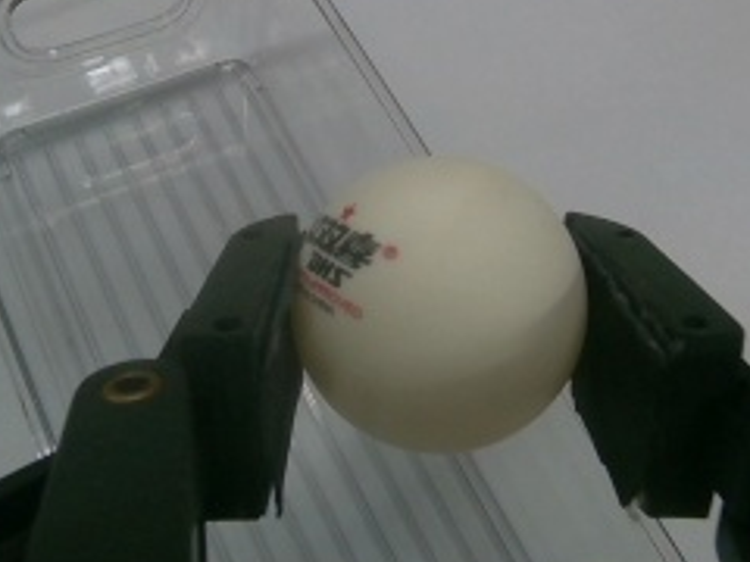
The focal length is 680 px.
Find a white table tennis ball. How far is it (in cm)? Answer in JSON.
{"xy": [482, 369], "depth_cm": 7.8}
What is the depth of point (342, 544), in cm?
19.2
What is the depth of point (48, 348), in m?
0.199
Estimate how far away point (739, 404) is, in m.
0.070
